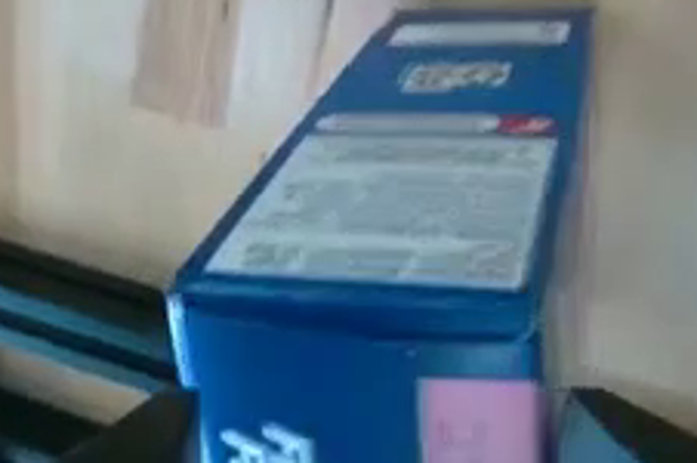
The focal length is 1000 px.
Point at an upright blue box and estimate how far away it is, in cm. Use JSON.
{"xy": [390, 368], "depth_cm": 11.1}
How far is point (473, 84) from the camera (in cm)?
16.7
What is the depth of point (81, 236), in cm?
27.3
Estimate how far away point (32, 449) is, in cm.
29.8
